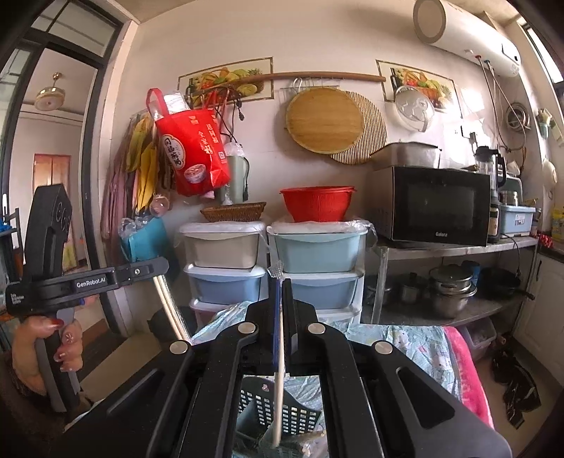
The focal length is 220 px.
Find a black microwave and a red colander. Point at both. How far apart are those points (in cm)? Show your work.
Black microwave: pixel (430, 208), depth ≈ 59.5 cm
Red colander: pixel (317, 204), depth ≈ 72.3 cm
Difference in the image plane ≈ 37.6 cm
Depth difference = 72.3 - 59.5 = 12.8 cm
Straight-line distance = √(difference in the image plane² + depth difference²) = √(37.6² + 12.8²) = 39.7 cm
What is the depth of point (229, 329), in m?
0.077
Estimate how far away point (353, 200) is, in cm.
100.5
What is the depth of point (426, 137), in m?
0.902
